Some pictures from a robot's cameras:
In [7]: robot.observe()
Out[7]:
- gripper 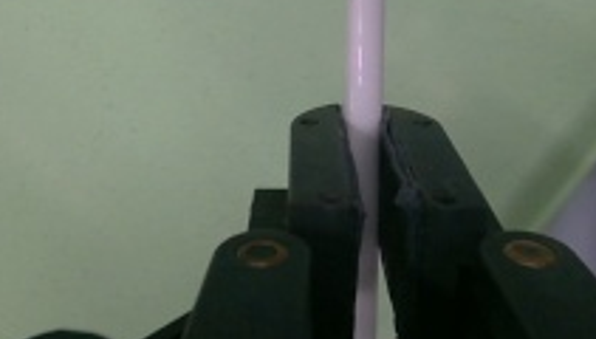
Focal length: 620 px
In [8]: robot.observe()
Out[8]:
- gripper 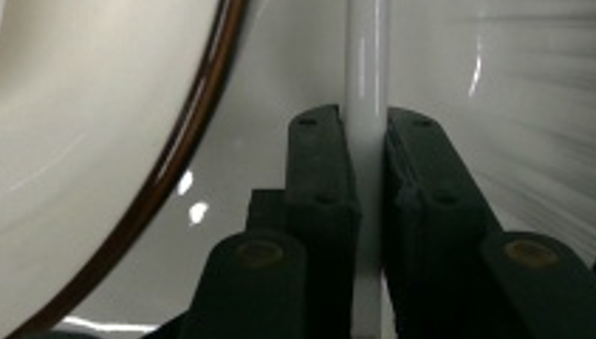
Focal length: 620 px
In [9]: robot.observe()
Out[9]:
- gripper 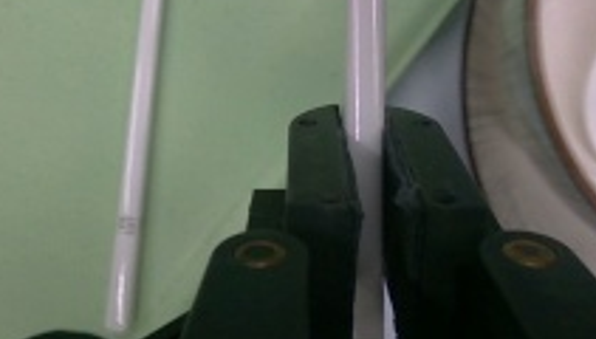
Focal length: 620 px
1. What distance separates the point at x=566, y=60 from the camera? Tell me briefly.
Around 15.8 cm.
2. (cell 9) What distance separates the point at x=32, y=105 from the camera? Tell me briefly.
18.5 cm, roughly.
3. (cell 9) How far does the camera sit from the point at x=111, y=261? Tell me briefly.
About 18.7 cm from the camera.
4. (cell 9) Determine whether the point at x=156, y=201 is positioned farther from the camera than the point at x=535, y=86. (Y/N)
Y
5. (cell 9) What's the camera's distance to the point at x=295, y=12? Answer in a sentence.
It's about 18.4 cm away.
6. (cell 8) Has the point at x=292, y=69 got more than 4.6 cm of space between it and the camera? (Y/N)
Y
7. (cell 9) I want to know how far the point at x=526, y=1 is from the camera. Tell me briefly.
Maybe 12.0 cm.
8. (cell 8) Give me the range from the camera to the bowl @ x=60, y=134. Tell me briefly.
Roughly 10.7 cm.
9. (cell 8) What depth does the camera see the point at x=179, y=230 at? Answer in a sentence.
Its depth is about 12.4 cm.
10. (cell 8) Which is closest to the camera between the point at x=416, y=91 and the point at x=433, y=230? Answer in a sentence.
The point at x=433, y=230 is nearer the lens.
